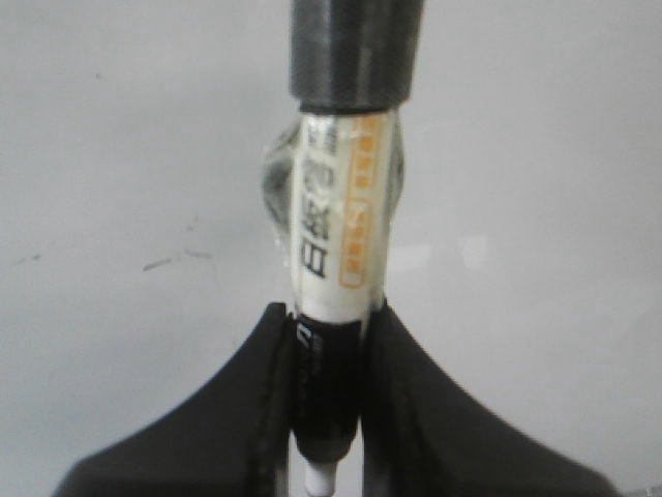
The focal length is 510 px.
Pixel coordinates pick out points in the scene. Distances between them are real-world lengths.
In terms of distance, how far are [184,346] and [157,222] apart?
65mm

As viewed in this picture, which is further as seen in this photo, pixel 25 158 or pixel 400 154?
pixel 25 158

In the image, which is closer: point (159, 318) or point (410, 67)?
point (410, 67)

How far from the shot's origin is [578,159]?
0.654ft

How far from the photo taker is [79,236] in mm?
186

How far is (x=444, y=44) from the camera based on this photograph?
0.167 m

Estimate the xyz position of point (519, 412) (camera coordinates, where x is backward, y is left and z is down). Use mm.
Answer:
(-288, -106, 105)

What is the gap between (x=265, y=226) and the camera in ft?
0.639

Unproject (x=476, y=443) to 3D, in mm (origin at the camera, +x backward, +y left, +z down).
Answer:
(-68, -19, 29)

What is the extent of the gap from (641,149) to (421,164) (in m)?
0.089

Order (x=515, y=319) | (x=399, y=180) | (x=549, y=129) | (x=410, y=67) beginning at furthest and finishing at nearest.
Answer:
(x=515, y=319) > (x=549, y=129) > (x=399, y=180) > (x=410, y=67)

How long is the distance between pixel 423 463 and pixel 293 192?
51mm

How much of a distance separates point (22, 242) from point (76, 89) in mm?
63

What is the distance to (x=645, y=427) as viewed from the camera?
31.8 cm

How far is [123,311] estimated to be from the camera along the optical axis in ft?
0.679

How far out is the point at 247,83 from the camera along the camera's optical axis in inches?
6.47

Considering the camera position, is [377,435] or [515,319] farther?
[515,319]

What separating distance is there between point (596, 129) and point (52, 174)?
7.70 inches

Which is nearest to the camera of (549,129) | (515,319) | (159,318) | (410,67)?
(410,67)

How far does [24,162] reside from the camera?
168 millimetres

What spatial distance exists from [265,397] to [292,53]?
0.055 meters

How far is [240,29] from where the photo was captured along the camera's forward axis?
6.11 inches

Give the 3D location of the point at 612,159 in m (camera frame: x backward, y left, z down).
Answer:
(-0.202, -0.111, -0.026)
